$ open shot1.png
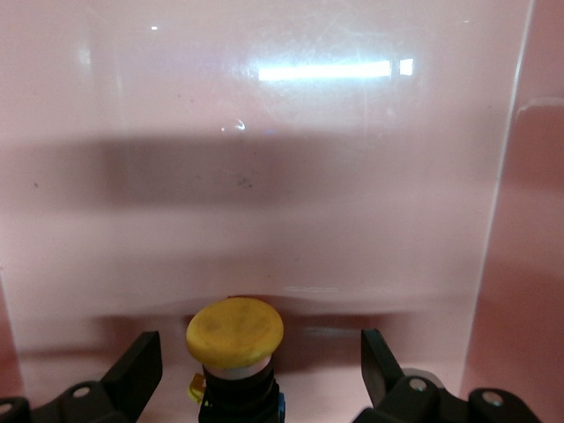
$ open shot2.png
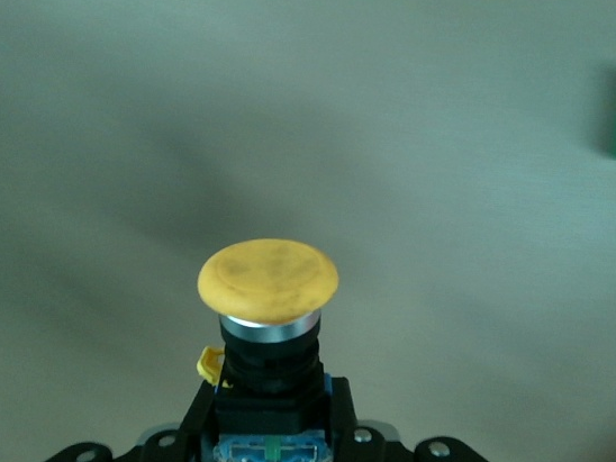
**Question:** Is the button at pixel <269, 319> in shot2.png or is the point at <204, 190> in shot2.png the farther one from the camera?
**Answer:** point at <204, 190> in shot2.png

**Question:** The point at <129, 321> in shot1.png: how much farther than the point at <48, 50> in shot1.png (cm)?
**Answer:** 3.4

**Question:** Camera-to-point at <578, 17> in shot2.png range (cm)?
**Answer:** 25.6

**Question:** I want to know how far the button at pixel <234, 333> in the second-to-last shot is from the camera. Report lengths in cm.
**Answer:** 14.0

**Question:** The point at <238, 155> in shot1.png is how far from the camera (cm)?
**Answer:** 14.0

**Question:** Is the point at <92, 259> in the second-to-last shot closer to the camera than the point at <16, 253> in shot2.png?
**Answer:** Yes.

